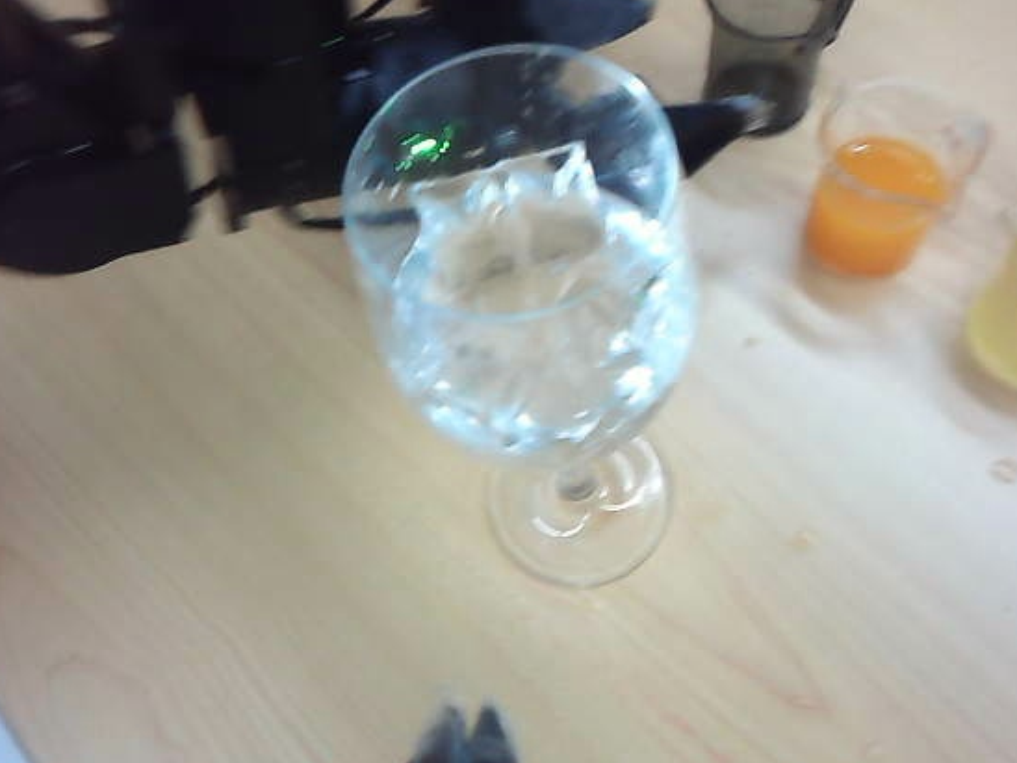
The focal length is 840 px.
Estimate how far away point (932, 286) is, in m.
0.364
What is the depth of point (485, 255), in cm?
19.5
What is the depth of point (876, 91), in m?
0.407
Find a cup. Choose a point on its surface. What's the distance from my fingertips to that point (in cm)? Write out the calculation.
Where the fingertips would meet: at (471, 723), depth ≈ 9.6 cm
Cup: at (901, 145), depth ≈ 34.6 cm
Forward = object depth − fingertip depth = 34.6 − 9.6 = 25.0 cm
Right of the fingertips ≈ 15.2 cm
Down from the fingertips ≈ -13.9 cm
Straight-line distance = √(forward² + right² + down²) = √(25.0² + 15.2² + (-13.9)²) = 32.4 cm
